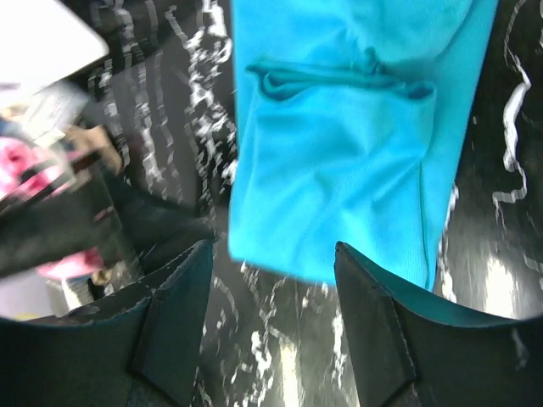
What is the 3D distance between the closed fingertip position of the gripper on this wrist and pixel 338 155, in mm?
113

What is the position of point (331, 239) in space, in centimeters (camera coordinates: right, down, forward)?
(4.4, 2.5, 26.1)

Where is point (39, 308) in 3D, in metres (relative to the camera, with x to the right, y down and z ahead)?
(-0.497, 0.214, 0.693)

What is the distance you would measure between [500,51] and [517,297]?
15.7cm

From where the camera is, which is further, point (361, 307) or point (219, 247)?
point (219, 247)

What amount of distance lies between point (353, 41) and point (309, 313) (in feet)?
0.779

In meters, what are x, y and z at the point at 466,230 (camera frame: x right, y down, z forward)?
(0.132, 0.016, 0.227)

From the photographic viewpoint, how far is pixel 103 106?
43.1 cm

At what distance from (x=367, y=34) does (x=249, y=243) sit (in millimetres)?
190

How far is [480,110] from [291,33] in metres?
0.142

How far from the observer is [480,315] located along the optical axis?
72mm

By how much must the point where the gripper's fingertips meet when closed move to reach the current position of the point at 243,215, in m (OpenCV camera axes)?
(-0.026, -0.012, 0.145)

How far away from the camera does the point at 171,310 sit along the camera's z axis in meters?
0.094

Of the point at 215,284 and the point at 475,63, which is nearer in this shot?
the point at 475,63

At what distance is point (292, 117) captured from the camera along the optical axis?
0.250m

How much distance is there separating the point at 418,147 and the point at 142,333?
0.650ft

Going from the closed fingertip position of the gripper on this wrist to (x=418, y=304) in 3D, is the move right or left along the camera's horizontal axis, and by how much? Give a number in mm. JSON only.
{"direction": "right", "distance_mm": 36}

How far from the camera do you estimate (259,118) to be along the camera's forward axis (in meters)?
0.265

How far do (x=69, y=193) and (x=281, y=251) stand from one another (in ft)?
0.568

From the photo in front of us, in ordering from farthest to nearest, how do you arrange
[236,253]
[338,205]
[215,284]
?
[215,284] > [236,253] > [338,205]

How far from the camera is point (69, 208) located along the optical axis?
0.825 feet

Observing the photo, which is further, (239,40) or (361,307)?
(239,40)

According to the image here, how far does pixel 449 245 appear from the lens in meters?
0.236

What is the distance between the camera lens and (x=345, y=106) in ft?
0.741

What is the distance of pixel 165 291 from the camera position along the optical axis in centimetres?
9.0

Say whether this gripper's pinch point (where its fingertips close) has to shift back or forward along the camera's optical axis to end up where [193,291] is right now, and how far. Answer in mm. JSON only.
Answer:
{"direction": "back", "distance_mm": 32}

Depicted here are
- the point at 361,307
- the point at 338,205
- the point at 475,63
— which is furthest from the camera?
the point at 338,205
